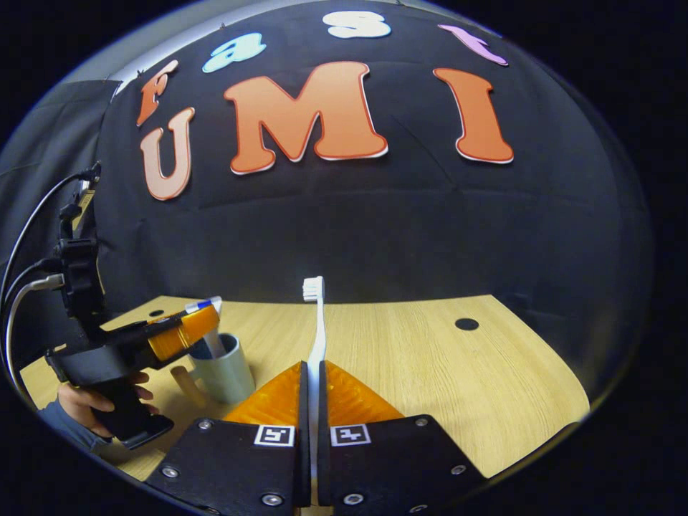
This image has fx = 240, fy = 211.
**Question:** I'm wondering how far pixel <479, 353> is from the wooden desktop located at <422, 358>. Use m. Leave out the unit.
**Answer:** 0.108

**Question:** Say whether the wooden desktop located at <422, 358> sits closer to the lens than the cup located at <228, 372> does. Write 1 for yes and 0 for no.
**Answer:** 0

**Question:** Work out which of pixel <411, 147> and pixel <479, 353> is closer to the camera.
**Answer:** pixel <479, 353>

**Question:** For this image, determine the depth of pixel <319, 251>. Use m. Leave out the unit.
**Answer:** 0.524

**Question:** distance from camera to pixel <248, 338>? Use m. Leave out the unit.
**Answer:** 0.419

**Question:** which is deeper pixel <284, 183> or pixel <489, 360>
**Answer:** pixel <284, 183>

**Question:** I'd like the distance from the camera to pixel <200, 120>. Use m. Leave out the unit.
**Answer:** 0.433

